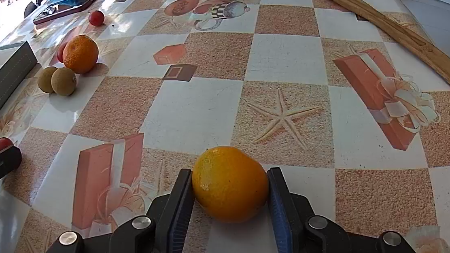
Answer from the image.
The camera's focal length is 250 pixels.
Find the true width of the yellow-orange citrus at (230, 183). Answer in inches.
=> 1.3 inches
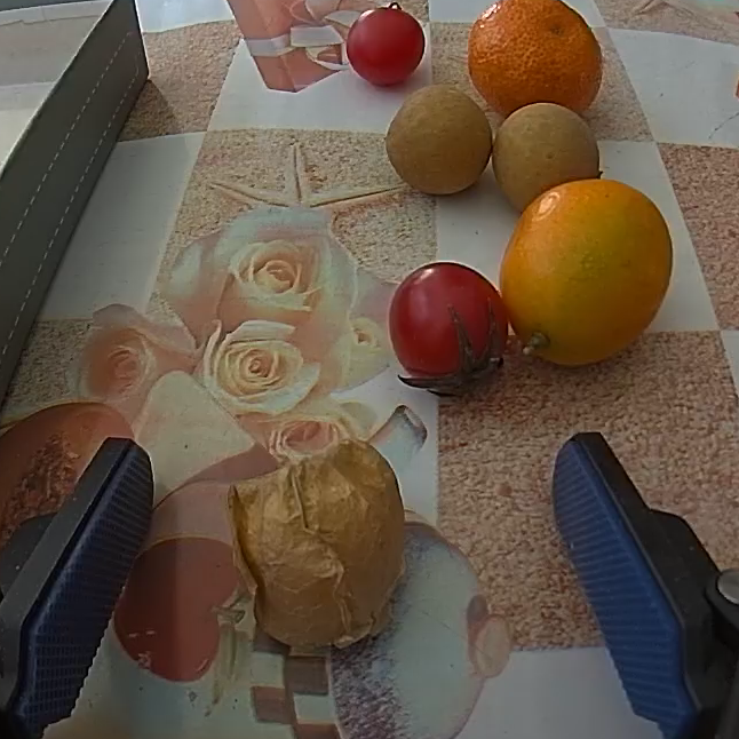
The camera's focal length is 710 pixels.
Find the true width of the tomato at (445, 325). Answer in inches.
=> 0.9 inches
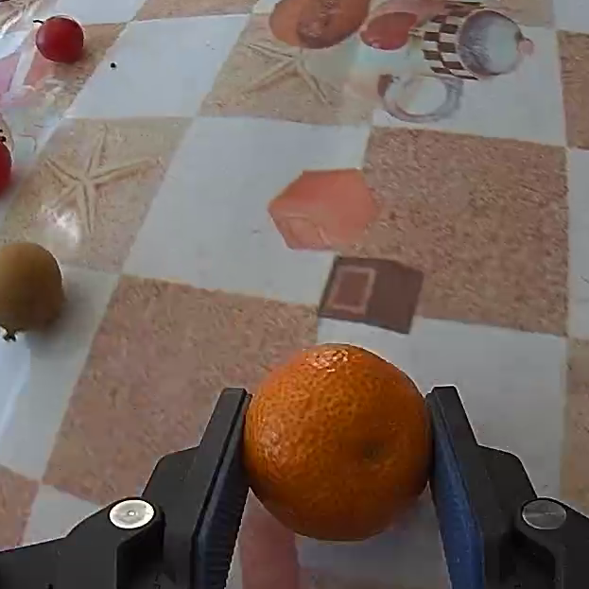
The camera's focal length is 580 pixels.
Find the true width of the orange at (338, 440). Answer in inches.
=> 1.3 inches
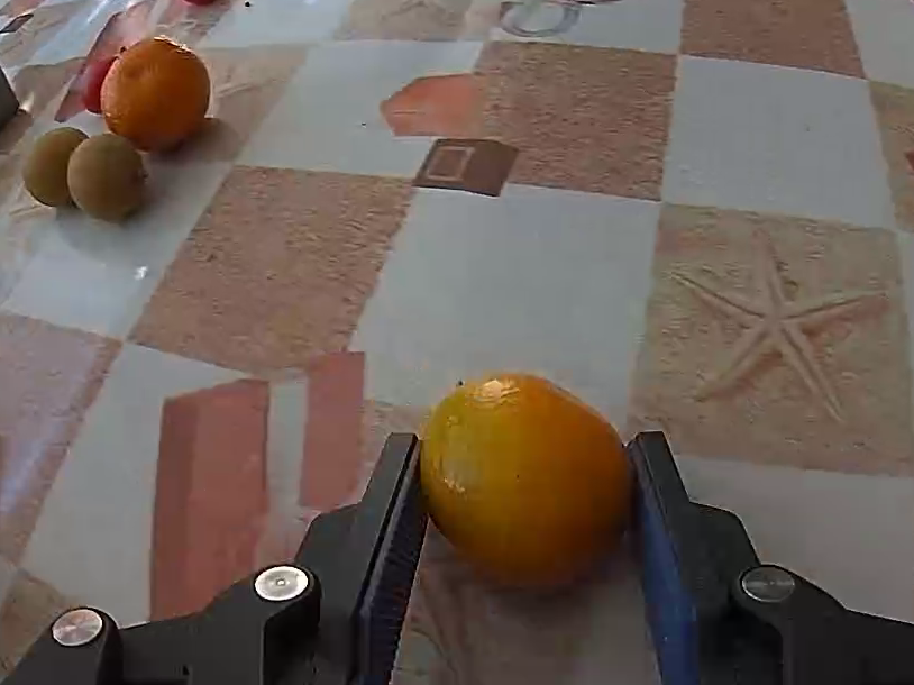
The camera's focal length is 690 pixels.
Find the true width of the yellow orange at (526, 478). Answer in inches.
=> 1.3 inches
